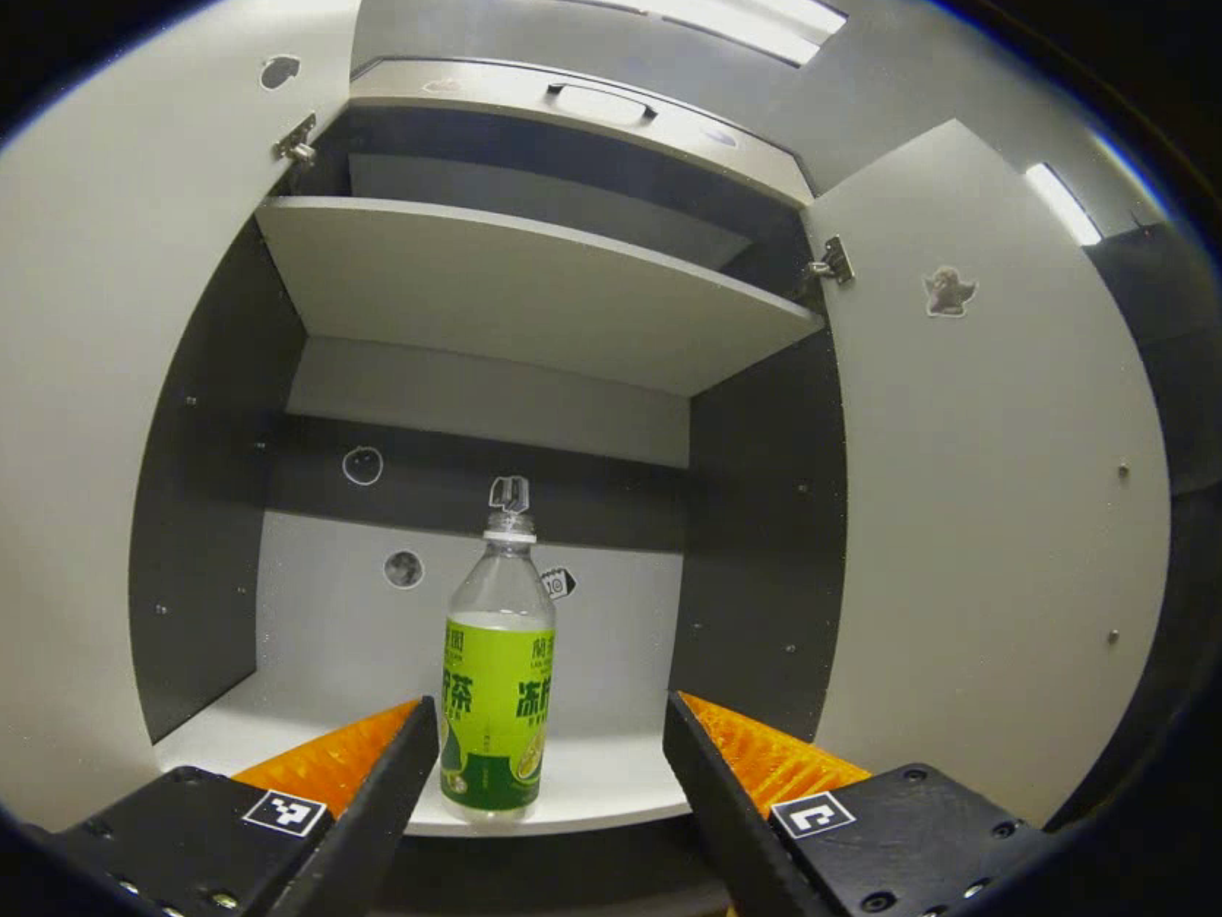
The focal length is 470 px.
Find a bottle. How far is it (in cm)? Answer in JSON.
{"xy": [497, 688], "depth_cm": 21.4}
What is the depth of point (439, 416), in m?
0.479
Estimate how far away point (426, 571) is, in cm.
46.3
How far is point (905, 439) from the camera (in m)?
0.252
